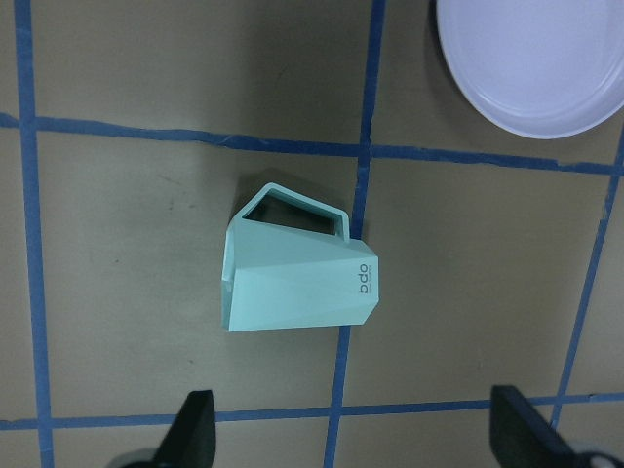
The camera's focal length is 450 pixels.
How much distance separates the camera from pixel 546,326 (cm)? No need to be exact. 44
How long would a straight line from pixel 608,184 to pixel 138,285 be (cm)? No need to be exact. 42
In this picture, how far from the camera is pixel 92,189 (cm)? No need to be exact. 32
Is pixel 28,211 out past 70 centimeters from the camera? no
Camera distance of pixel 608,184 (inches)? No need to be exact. 16
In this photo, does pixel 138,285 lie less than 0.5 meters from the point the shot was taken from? yes
